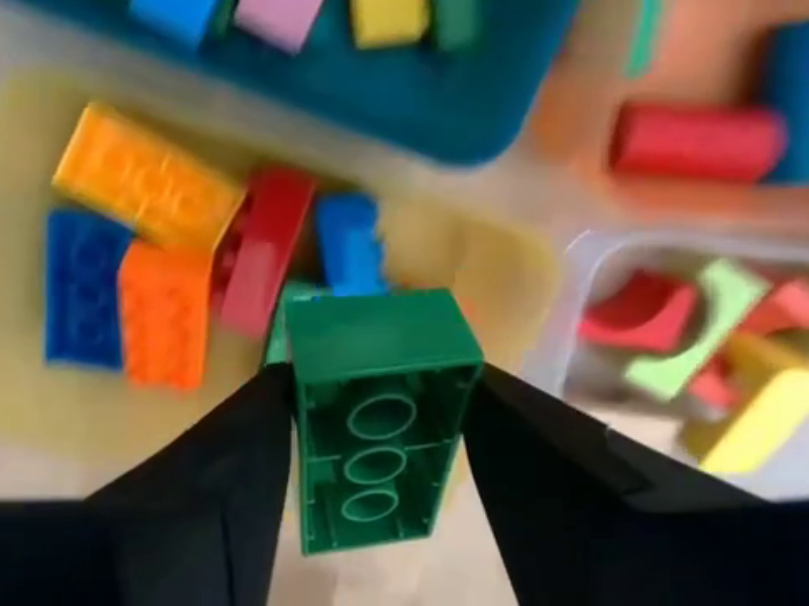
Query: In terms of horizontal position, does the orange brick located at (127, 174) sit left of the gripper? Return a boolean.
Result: true
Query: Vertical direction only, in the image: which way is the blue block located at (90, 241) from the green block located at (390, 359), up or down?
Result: up
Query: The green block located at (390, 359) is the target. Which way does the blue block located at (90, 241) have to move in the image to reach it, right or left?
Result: right
